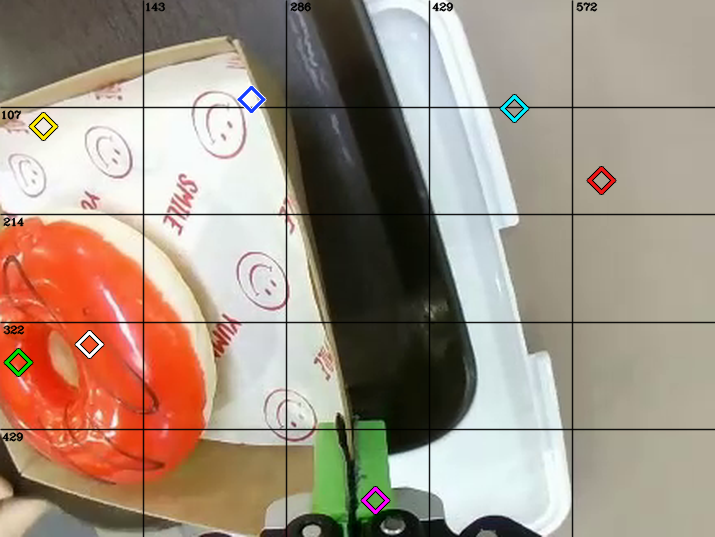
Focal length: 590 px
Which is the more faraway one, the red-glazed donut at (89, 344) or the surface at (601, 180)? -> surface at (601, 180)
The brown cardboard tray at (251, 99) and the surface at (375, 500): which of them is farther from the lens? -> brown cardboard tray at (251, 99)
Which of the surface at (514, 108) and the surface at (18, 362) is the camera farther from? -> surface at (514, 108)
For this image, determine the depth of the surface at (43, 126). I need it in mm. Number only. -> 164
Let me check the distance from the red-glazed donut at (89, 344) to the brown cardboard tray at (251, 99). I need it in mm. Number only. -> 79
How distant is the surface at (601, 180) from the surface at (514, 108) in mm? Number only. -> 82
